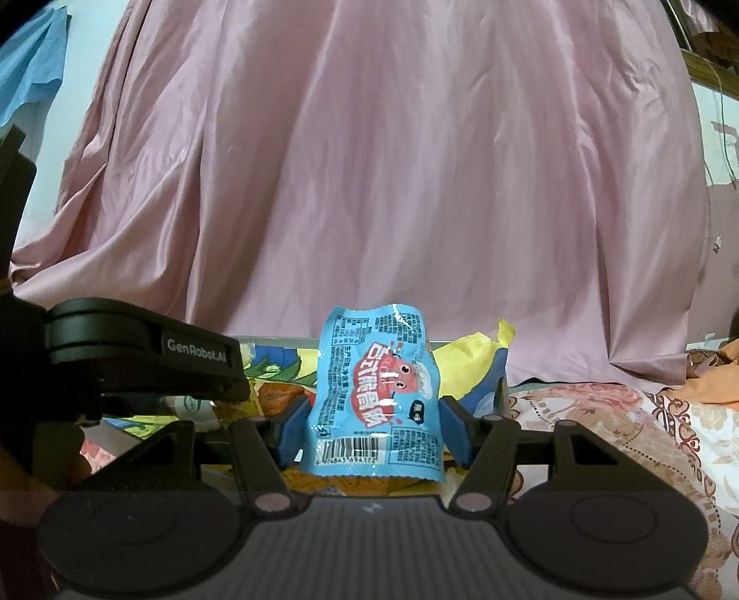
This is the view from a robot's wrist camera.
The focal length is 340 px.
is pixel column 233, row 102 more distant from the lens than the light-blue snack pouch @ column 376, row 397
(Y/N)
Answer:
Y
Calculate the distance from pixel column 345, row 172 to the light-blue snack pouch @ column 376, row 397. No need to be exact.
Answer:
approximately 39 centimeters
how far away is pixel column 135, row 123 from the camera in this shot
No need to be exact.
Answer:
approximately 39 centimeters
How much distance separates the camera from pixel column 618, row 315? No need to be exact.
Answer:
approximately 39 centimeters
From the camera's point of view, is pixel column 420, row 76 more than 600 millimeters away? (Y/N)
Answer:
N
